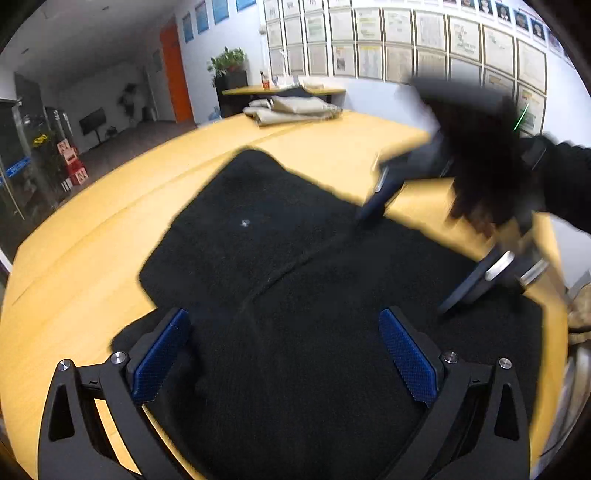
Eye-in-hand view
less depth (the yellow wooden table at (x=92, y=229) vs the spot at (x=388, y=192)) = the spot at (x=388, y=192)
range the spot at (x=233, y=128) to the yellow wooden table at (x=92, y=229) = 22.9 inches
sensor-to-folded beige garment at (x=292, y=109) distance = 26.8 inches
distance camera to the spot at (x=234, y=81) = 94.3 inches
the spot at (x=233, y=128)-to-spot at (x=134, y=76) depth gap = 129.6 inches
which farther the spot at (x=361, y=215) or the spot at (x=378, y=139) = the spot at (x=378, y=139)
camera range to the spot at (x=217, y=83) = 97.5 inches
